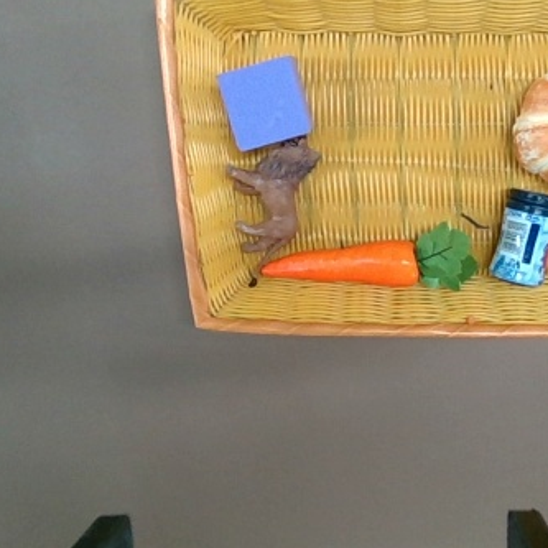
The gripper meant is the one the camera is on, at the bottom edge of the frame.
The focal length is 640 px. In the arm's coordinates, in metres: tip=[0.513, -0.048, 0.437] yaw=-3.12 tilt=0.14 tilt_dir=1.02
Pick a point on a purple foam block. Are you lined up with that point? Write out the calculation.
Purple foam block: at (264, 94)
Going straight down, the gripper lands at: (381, 252)
Offset right in the image ≈ -0.089 m
Offset up in the image ≈ 0.132 m
Image right, in the arm's axes = (cos(yaw), sin(yaw)) = (cos(-3.12), sin(-3.12)) = (-1.000, -0.022)
Image up, in the arm's axes = (-sin(yaw), cos(yaw)) = (0.022, -1.000)
Move = offset right × image right + offset up × image up = -0.089 × (-1.000, -0.022) + 0.132 × (0.022, -1.000) = (0.092, -0.130) m
Goal = tip + move = (0.513, -0.048) + (0.092, -0.130) = (0.605, -0.178) m
Distance to move = √(0.092² + (-0.130)²) = 0.159 m
Lined up (within 0.02 m)? 0.159 ≥ 0.02, so no
